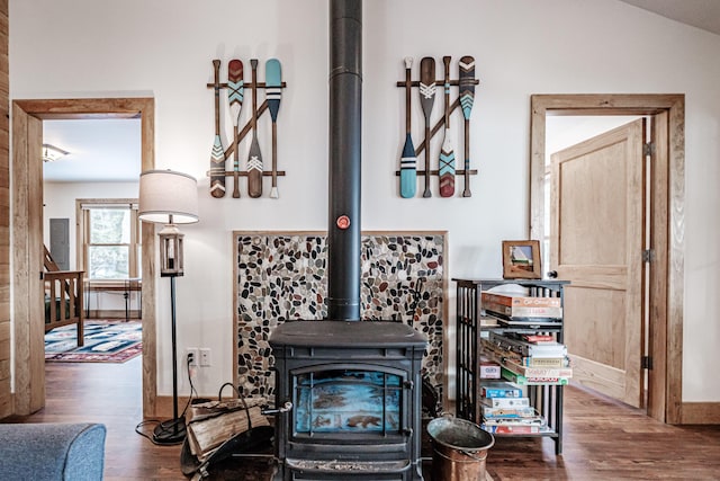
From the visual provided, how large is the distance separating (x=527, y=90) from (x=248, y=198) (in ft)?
6.28

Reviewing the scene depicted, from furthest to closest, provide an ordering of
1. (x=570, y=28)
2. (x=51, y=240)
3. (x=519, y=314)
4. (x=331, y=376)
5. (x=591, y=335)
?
(x=51, y=240), (x=591, y=335), (x=570, y=28), (x=519, y=314), (x=331, y=376)

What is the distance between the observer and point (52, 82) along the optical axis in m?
2.27

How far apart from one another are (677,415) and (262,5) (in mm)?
3679

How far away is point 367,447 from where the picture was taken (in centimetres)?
149

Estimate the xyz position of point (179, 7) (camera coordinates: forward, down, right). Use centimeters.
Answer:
(224, -150, -117)

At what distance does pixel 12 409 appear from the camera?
2.25 metres

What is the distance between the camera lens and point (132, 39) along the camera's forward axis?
226cm

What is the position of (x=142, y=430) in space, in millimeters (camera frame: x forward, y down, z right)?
(2064, 1133, -1297)

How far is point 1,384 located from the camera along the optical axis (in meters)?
2.21

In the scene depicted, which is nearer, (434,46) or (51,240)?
(434,46)

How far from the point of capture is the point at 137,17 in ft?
7.39

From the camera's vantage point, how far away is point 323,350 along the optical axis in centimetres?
148

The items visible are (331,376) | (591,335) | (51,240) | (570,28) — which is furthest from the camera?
(51,240)

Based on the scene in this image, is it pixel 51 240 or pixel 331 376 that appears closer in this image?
pixel 331 376

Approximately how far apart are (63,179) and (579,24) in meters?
7.05

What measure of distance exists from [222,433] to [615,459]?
2067mm

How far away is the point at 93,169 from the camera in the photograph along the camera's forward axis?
4996mm

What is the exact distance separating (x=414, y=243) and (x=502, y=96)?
1.09 m

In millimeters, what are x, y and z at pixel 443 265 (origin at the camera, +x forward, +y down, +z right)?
(2201, 157, 532)

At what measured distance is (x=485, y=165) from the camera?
7.27 feet

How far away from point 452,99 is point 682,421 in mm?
2472

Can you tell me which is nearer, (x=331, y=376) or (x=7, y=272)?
(x=331, y=376)
